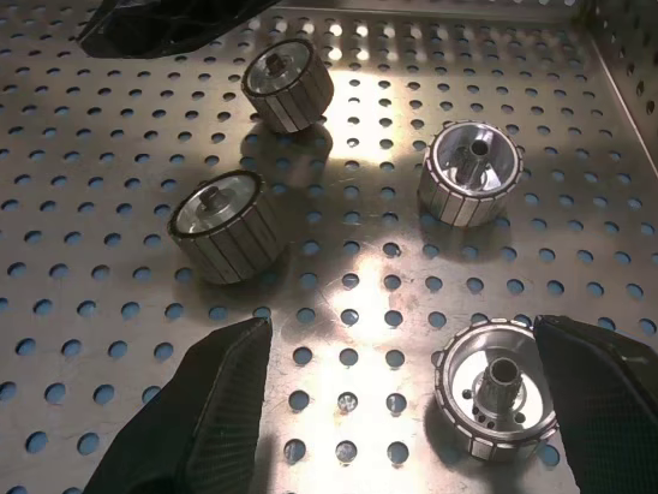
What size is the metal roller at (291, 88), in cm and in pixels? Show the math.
Actual size ≈ 3.6 cm
Edges: (266, 50), (313, 121)
Size in pixels = √((313 − 266)² + (121 − 50)²) = 85 px
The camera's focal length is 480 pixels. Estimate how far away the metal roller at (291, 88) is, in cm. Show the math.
Distance = focal length × actual size ÷ size in pixels = 480 × 3.6 ÷ 85 = 20.3 cm
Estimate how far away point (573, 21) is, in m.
0.273
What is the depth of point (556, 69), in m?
0.248
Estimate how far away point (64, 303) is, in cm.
16.2
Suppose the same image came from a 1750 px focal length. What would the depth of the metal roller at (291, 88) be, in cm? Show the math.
Distance = focal length × actual size ÷ size in pixels = 1750 × 3.6 ÷ 85 = 74.1 cm
